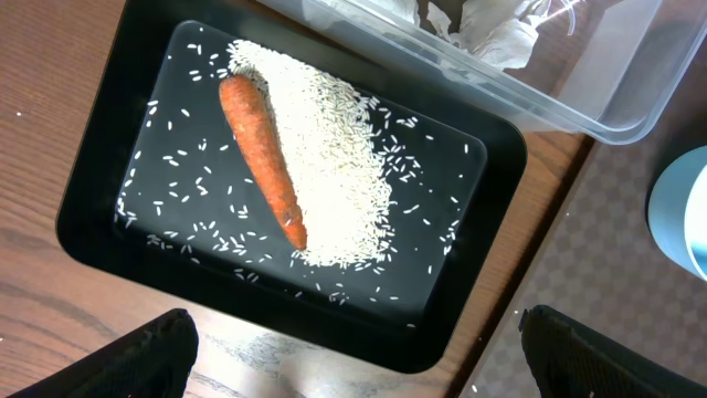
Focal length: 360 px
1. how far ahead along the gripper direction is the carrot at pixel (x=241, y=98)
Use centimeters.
16.9 cm
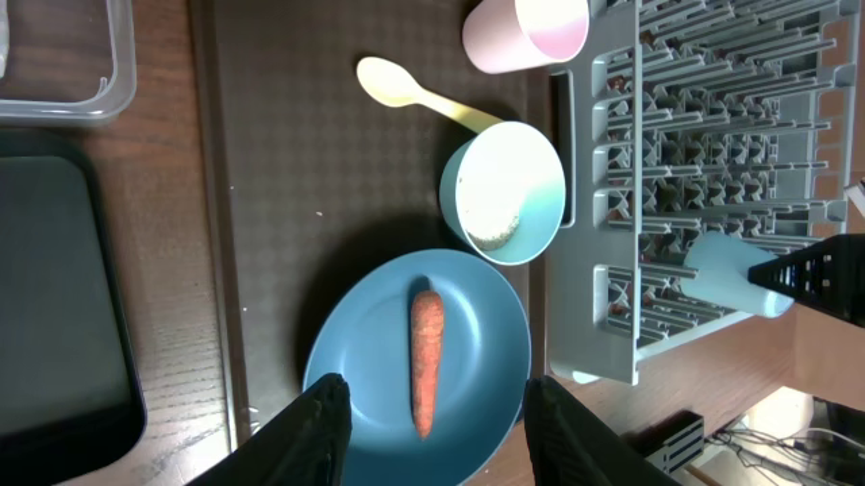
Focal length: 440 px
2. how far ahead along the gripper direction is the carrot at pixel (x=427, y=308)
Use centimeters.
22.8 cm
